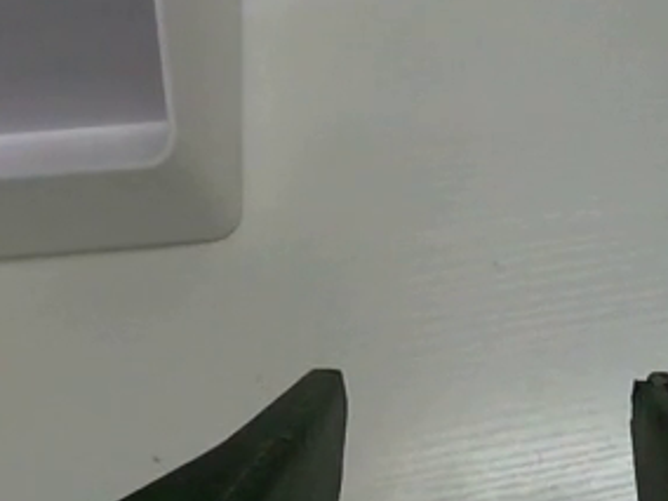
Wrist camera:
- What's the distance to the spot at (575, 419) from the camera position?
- About 11.6in from the camera.
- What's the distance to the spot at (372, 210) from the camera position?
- About 12.9in from the camera.
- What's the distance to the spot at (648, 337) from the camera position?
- About 11.7in from the camera.
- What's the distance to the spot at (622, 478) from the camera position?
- About 11.2in from the camera.
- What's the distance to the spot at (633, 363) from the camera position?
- About 11.6in from the camera.
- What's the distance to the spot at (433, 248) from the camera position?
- About 12.6in from the camera.
